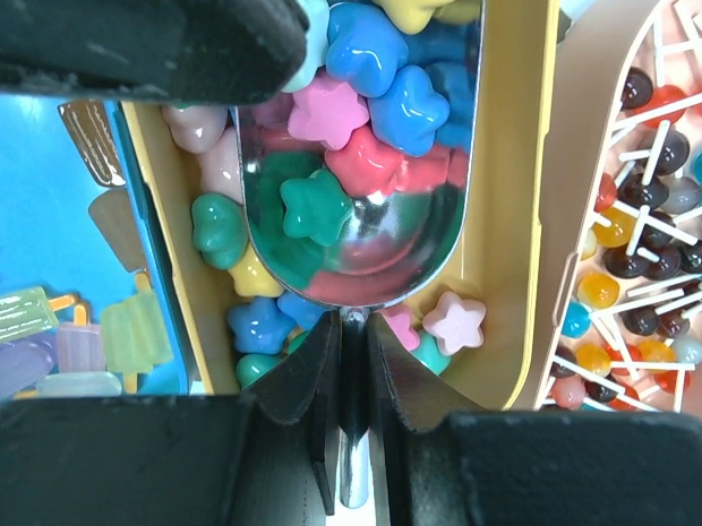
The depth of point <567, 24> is 6 in.
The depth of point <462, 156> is 5 in.
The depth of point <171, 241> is 5 in.
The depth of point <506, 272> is 6 in.
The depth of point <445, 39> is 4 in.
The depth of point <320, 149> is 5 in.
